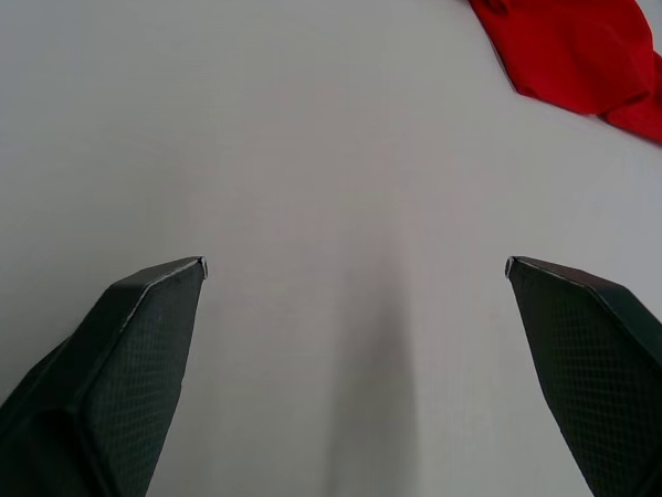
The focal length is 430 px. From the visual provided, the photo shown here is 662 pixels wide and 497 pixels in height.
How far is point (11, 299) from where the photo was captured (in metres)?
0.088

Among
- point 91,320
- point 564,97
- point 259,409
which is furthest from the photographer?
point 564,97

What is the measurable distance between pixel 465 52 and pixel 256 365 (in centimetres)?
20.5

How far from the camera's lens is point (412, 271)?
13.6 cm

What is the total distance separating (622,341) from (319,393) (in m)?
0.066

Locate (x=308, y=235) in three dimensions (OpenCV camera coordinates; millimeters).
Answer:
(-6, -4, 129)

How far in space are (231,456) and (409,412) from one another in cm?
4.5

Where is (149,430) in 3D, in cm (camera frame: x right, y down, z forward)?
(-2.9, 2.9, 7.1)

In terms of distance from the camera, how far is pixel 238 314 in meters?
0.108

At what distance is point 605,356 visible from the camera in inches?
2.56

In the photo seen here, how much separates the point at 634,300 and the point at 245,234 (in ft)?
0.298

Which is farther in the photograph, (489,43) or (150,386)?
(489,43)

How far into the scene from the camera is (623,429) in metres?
0.061

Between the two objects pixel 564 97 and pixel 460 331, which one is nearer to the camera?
pixel 460 331

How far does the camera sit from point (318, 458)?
9.7 cm

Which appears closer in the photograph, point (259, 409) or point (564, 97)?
point (259, 409)

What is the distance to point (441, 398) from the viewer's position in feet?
0.376

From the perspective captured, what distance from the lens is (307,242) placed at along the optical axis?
128 millimetres

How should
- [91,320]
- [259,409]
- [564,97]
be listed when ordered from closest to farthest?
1. [91,320]
2. [259,409]
3. [564,97]

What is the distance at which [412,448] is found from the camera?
0.105m

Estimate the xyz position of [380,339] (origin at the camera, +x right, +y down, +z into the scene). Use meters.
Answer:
(0.014, 0.025, 0.119)

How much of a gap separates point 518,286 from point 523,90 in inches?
6.59

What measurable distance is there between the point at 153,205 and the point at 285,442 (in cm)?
6.9
